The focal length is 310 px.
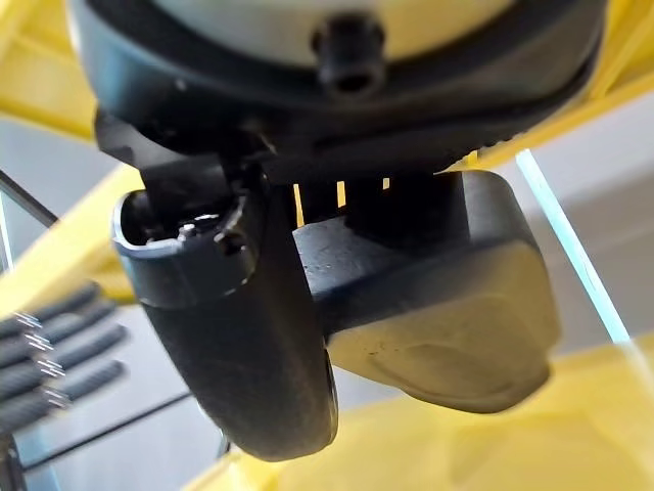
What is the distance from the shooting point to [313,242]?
0.104 metres

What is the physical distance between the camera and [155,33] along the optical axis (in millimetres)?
47

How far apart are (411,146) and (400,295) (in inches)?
1.58

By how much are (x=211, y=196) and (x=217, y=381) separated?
3.8 centimetres

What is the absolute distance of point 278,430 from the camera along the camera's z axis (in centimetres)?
7.6

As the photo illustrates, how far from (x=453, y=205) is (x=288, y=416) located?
7.1 centimetres

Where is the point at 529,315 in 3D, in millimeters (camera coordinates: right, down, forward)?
(69, 20, 104)

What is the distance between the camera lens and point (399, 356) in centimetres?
10.3

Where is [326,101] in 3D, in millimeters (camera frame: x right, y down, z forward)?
(0, -27, 54)

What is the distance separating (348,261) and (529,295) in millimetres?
56

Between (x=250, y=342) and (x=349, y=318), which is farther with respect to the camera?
(x=349, y=318)

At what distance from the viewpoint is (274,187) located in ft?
0.226

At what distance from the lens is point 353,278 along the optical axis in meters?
0.088

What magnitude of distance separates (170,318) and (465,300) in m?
0.074

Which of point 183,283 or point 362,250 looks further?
point 362,250

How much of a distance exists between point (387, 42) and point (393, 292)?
59 mm

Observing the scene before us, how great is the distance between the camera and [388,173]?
76mm

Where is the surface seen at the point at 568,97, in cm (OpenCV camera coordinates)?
(4.2, -2.8, 5.3)

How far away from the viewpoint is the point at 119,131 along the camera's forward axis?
0.058 metres

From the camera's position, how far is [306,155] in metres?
0.066

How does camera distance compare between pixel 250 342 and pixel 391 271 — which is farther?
pixel 391 271
